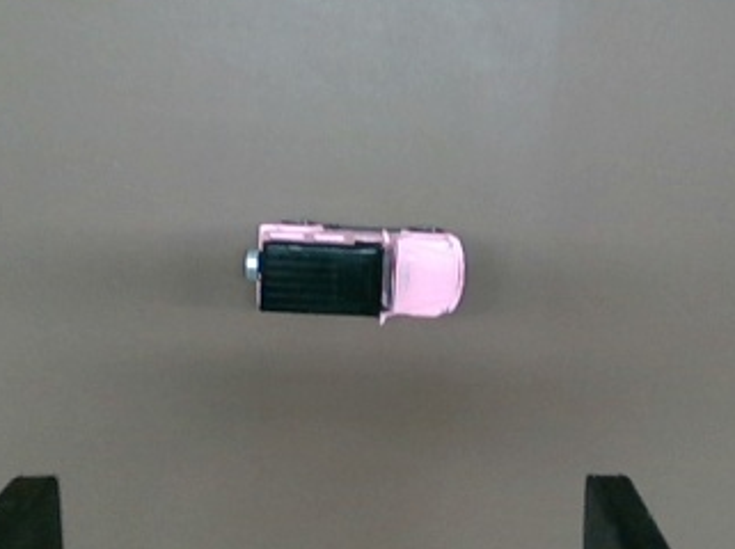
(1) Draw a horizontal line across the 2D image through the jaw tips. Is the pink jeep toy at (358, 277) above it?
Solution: yes
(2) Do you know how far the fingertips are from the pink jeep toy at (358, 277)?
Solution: roughly 35.0 centimeters
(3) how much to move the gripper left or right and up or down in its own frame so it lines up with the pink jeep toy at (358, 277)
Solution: left 0.3 centimeters, then down 3.7 centimeters
